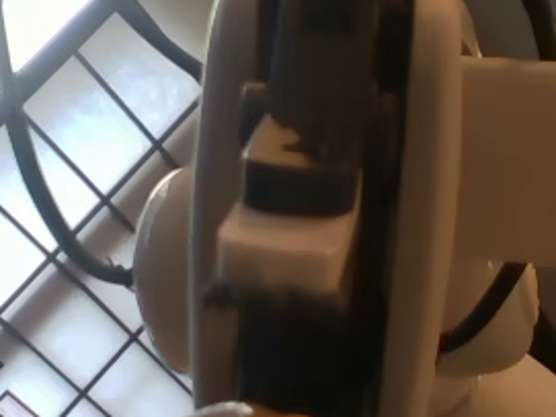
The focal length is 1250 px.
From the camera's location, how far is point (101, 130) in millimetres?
3128

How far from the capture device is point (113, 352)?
124.97 inches

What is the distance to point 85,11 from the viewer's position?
120.16 inches

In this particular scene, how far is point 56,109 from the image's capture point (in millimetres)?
3073

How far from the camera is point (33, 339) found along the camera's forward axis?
3082 mm
